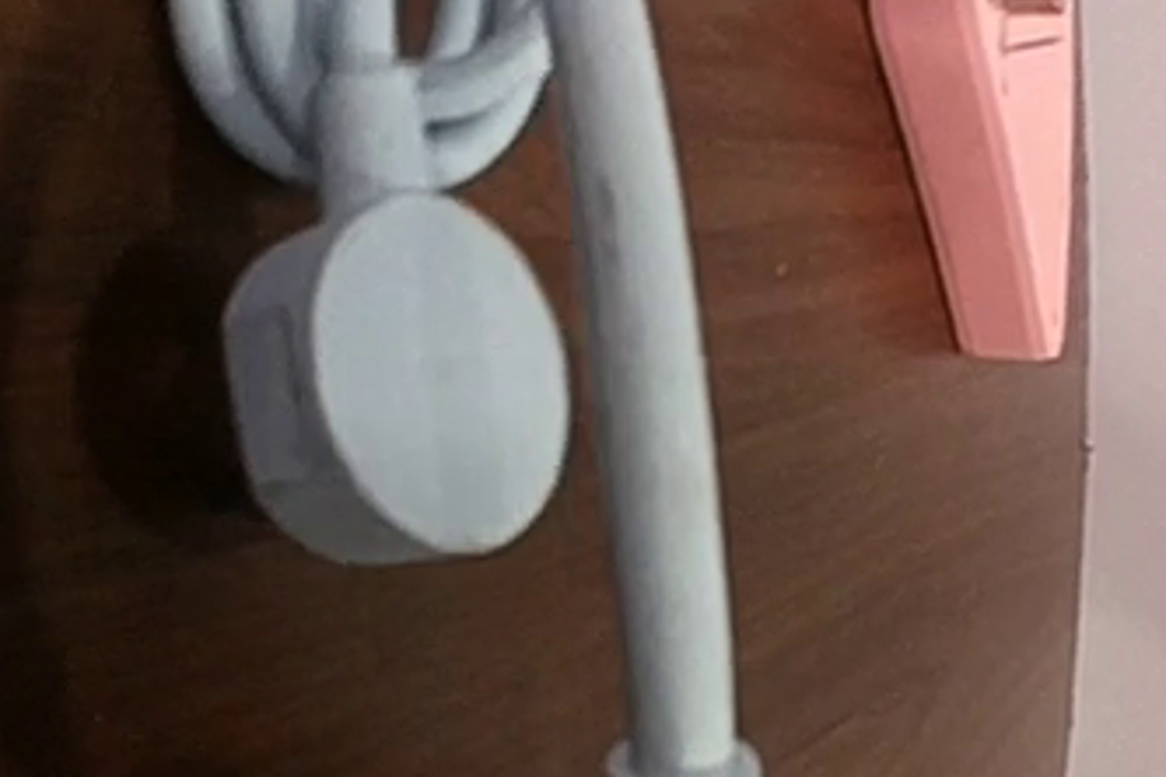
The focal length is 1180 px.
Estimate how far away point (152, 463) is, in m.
0.121
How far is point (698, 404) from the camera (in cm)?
7.9
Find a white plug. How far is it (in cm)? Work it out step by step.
Location: (390, 337)
Opposite edges: (373, 204), (424, 558)
Apparent span = sqrt((424 - 373)**2 + (558 - 204)**2) = 358 px
Actual span ~ 3.4 cm
Distance = focal length * actual span / apparent span = 1180 * 3.4 / 358 = 11.2 cm
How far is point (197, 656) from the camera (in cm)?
12.8
